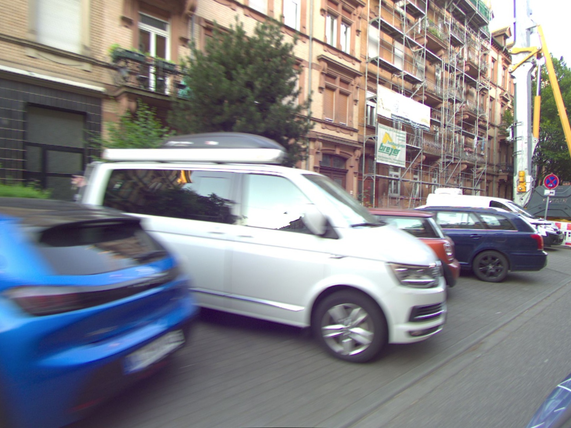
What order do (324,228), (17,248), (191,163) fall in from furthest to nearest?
(191,163) > (324,228) > (17,248)

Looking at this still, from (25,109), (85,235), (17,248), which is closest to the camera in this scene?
(17,248)

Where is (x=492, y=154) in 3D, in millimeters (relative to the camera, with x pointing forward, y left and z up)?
(33199, -19380, 5329)

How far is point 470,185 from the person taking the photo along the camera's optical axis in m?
29.3

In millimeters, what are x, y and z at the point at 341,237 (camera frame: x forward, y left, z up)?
(3514, -552, -222)

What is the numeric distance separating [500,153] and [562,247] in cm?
2321

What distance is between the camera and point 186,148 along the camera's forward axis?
433cm

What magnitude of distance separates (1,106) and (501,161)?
122ft

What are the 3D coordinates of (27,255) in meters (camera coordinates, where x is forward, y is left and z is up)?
(2.09, 1.52, -0.24)

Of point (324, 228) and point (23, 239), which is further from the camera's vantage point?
point (324, 228)

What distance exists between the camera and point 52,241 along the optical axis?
7.37 feet

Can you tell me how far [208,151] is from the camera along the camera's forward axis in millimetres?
4195

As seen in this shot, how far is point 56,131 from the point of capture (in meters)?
10.1

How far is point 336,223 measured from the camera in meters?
3.54

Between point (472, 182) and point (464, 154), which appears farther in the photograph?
point (472, 182)

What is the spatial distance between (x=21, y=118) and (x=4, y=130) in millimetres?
504

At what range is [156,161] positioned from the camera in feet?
14.9

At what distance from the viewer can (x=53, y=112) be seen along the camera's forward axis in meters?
10.0

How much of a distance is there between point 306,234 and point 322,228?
235mm

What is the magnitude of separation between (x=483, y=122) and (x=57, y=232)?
105 feet

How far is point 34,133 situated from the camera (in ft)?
32.0

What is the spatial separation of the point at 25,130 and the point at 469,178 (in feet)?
96.6

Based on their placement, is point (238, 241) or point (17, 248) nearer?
point (17, 248)
